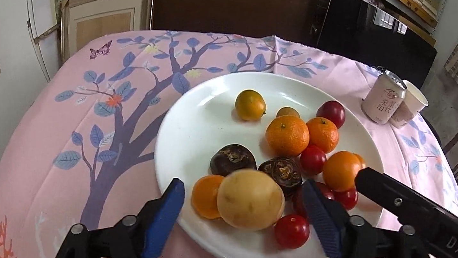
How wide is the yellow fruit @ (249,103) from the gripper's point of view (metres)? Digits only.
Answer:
0.036
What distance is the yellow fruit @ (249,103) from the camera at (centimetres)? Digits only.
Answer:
22.6
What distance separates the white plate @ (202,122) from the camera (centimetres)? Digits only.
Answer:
22.4
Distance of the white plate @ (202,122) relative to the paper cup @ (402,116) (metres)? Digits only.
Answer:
0.369
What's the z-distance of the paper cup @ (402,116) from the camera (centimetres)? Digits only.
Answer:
29.3
